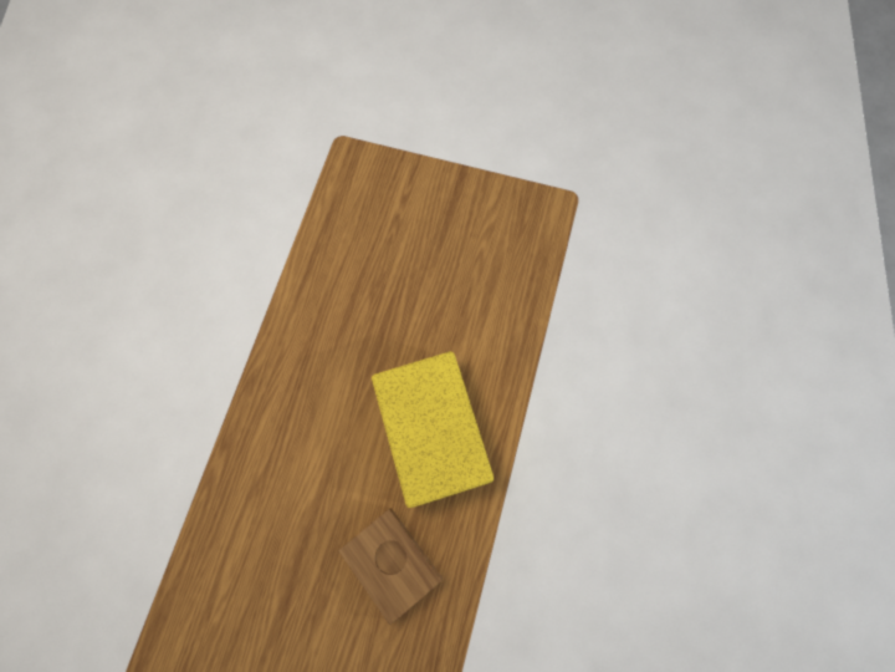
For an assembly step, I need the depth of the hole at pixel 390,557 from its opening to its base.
approximately 0.005m
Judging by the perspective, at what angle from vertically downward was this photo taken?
approximately 15°
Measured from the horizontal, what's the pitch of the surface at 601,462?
approximately 0°
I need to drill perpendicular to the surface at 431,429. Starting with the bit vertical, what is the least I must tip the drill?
approximately 0°
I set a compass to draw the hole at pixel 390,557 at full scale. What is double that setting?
approximately 0.026m
